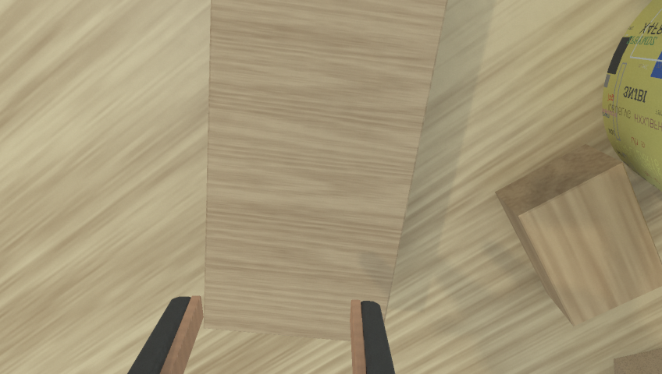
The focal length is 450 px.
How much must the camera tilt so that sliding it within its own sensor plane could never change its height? 21 deg
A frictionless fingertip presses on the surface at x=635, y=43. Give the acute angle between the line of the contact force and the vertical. 84 deg
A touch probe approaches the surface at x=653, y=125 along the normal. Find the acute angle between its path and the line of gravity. 87 deg
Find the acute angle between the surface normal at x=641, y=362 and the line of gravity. 90 deg
